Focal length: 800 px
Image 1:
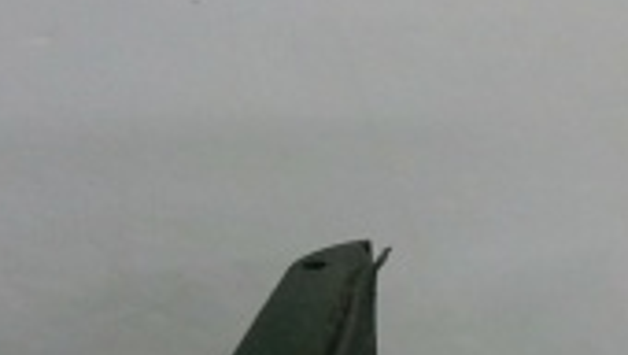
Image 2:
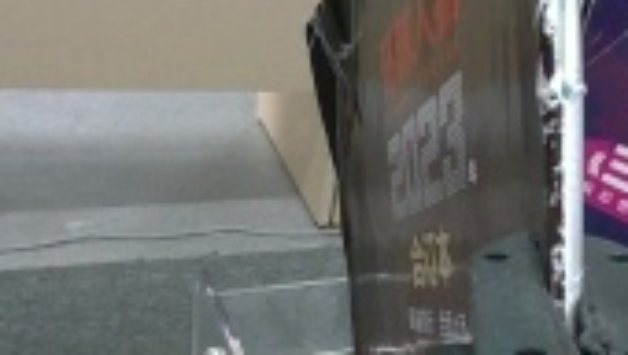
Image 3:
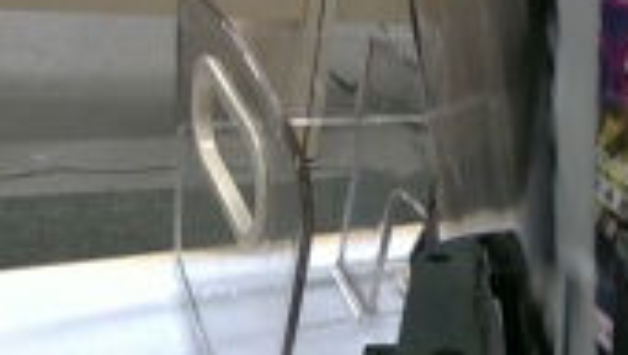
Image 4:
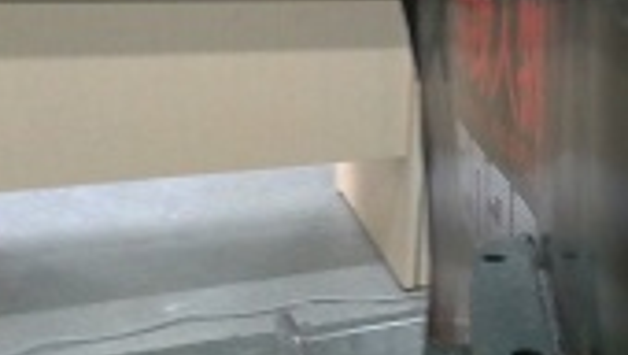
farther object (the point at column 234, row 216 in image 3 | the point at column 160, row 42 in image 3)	the point at column 160, row 42 in image 3
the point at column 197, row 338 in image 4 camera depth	1682 mm
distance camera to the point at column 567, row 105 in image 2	88 mm
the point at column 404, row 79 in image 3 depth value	360 mm
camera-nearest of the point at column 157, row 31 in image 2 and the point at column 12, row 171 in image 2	the point at column 157, row 31 in image 2
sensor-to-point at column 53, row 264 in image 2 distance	1654 mm
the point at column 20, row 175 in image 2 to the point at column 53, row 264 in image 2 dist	346 mm
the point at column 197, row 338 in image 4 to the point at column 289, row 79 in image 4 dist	559 mm
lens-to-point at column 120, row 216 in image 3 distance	1625 mm
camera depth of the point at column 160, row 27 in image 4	1438 mm
